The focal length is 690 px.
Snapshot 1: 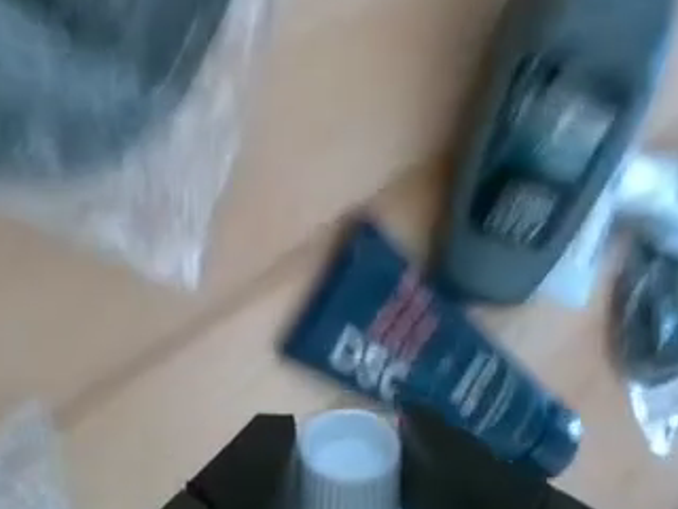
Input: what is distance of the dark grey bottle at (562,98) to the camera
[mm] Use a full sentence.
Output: The dark grey bottle at (562,98) appears at a camera distance of 187 millimetres.
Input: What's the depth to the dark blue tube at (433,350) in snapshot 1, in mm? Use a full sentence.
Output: The camera is separated from the dark blue tube at (433,350) in snapshot 1 by 190 millimetres.
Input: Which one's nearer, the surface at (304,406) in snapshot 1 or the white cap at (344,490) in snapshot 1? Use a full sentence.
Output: For the surface at (304,406) in snapshot 1 versus the white cap at (344,490) in snapshot 1, closer to the camera is the white cap at (344,490) in snapshot 1.
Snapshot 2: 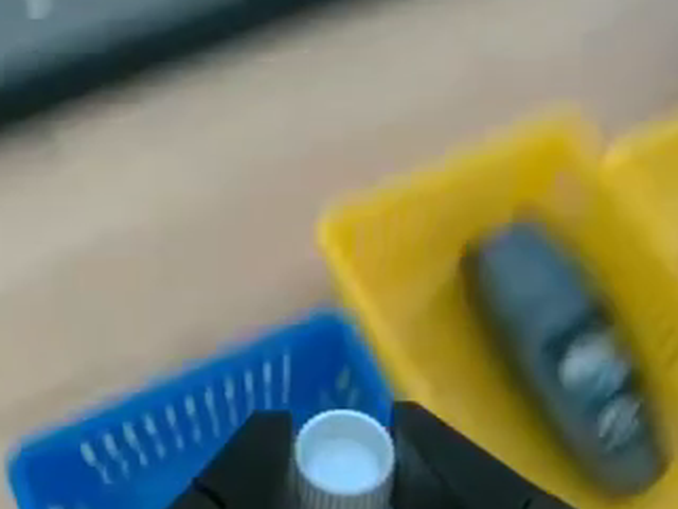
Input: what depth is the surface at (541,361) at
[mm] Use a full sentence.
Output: The camera is separated from the surface at (541,361) by 241 millimetres.
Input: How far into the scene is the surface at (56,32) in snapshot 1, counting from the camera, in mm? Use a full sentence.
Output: Seen from the camera, the surface at (56,32) in snapshot 1 lies at a depth of 127 millimetres.
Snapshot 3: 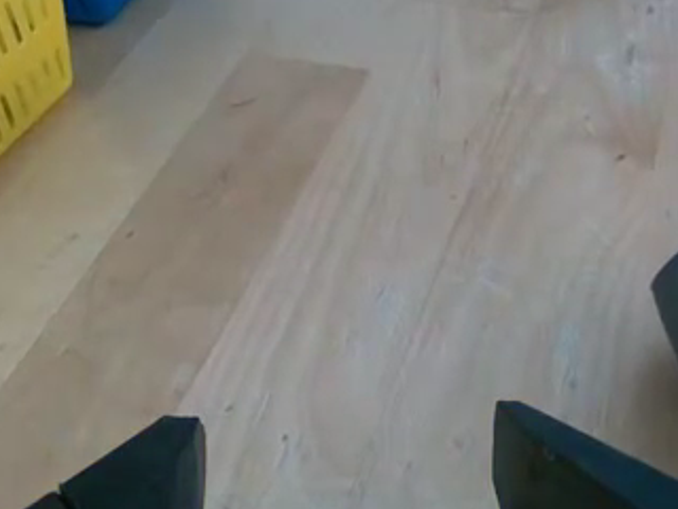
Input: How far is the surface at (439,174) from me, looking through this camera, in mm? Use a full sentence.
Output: The surface at (439,174) has a depth from the camera of 201 millimetres.
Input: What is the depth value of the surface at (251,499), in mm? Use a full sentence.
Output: The camera sees the surface at (251,499) at a depth of 137 millimetres.
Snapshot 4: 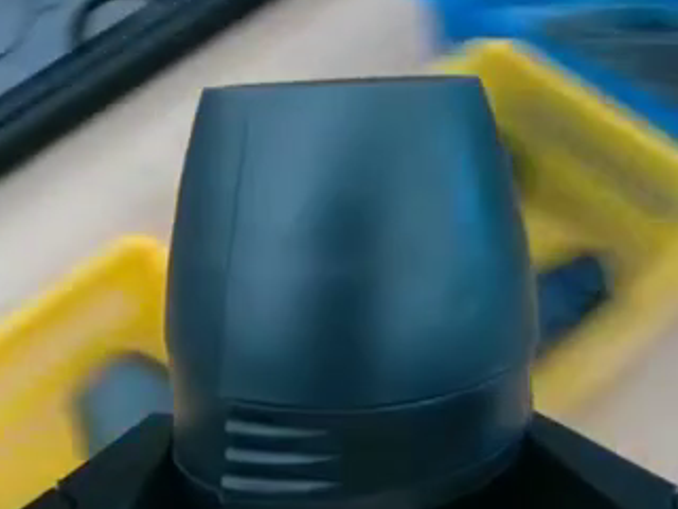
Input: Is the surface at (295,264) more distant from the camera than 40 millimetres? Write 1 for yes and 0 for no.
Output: 1
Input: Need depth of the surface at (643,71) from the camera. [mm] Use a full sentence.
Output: The photo places the surface at (643,71) at a depth of 262 millimetres.
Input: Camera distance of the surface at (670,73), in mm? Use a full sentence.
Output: In this image, the depth of the surface at (670,73) is roughly 263 millimetres.
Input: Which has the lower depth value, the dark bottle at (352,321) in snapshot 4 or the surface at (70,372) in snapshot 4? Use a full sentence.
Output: Comparing the dark bottle at (352,321) in snapshot 4 with the surface at (70,372) in snapshot 4, the nearer to the camera is the dark bottle at (352,321) in snapshot 4.
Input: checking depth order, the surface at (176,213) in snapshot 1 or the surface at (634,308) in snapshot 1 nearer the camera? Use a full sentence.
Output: Between the surface at (176,213) in snapshot 1 and the surface at (634,308) in snapshot 1, the lens is nearest to the surface at (176,213) in snapshot 1.
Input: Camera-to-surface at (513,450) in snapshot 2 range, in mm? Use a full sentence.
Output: The depth of the surface at (513,450) in snapshot 2 is 256 millimetres.
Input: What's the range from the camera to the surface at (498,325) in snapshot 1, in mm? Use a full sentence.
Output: The surface at (498,325) in snapshot 1 appears at a camera distance of 224 millimetres.
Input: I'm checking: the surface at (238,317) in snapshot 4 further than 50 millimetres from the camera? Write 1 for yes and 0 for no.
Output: 1
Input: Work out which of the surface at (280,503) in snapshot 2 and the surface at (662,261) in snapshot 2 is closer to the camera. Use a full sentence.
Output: Of the surface at (280,503) in snapshot 2 and the surface at (662,261) in snapshot 2, the shallower in depth is the surface at (280,503) in snapshot 2.
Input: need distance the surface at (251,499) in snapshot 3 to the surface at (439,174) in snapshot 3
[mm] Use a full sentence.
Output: The surface at (251,499) in snapshot 3 and the surface at (439,174) in snapshot 3 are 107 millimetres apart.
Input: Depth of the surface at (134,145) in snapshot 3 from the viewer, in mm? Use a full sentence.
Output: The depth of the surface at (134,145) in snapshot 3 is 219 millimetres.
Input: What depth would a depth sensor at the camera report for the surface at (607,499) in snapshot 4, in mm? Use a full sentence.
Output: The distance between the camera and the surface at (607,499) in snapshot 4 comes out to 74 millimetres.
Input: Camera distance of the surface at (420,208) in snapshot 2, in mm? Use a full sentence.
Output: The surface at (420,208) in snapshot 2 has a depth from the camera of 249 millimetres.
